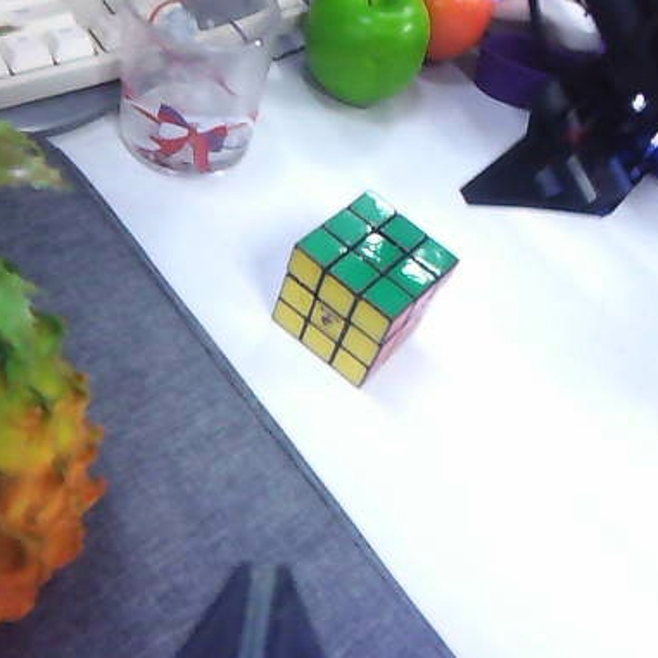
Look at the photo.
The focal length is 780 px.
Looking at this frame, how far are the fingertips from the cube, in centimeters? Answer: 24.7
